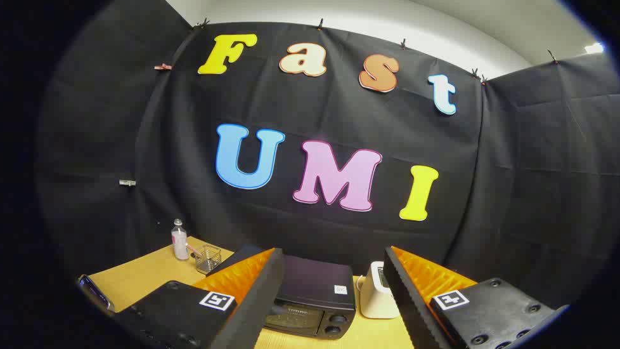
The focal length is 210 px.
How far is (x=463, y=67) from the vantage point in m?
0.955

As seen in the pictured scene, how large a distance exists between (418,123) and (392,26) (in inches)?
32.53

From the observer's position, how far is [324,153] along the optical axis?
2.859 ft

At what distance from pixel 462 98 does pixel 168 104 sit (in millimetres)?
1635

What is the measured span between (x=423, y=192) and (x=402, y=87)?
2.030ft

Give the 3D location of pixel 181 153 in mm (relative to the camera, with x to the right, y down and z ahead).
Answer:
(-599, -103, 826)

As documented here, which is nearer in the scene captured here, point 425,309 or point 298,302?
point 425,309

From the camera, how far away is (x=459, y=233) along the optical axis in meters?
0.877

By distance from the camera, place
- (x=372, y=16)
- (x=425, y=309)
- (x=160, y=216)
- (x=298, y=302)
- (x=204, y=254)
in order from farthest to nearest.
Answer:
(x=372, y=16), (x=160, y=216), (x=204, y=254), (x=298, y=302), (x=425, y=309)

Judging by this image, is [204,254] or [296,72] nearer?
[204,254]

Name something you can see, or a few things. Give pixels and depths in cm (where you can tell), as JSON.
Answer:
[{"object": "bench", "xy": [144, 275]}, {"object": "toaster oven", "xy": [310, 303], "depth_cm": 33.4}, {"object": "white appliance", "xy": [377, 299], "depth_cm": 43.2}]

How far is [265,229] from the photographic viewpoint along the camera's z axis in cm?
86.4

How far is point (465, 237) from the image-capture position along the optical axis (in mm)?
843

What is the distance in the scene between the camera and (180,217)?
84.2cm

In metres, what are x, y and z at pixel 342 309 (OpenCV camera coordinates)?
(0.053, 0.305, 0.319)

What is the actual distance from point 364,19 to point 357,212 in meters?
1.348

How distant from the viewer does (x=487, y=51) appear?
2.907ft

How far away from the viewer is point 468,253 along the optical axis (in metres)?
0.803
